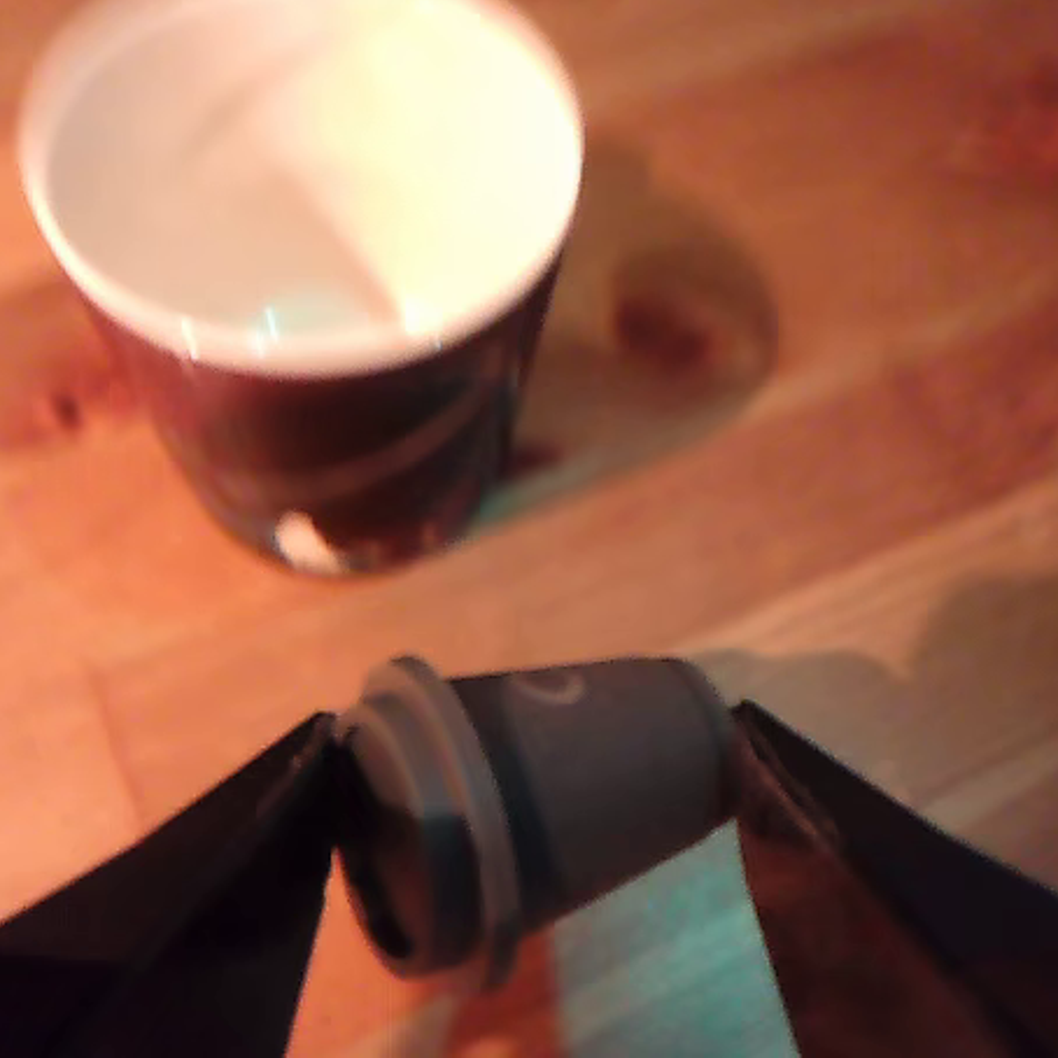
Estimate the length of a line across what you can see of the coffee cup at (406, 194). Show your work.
True size ≈ 8.0 cm
Endpoints: (121, 358), (574, 98)
Apparent size = sqrt((574 - 121)^2 + (358 - 98)^2) = 522 px
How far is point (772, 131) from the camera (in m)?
0.28
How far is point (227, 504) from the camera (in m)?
0.19
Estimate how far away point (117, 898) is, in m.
0.09
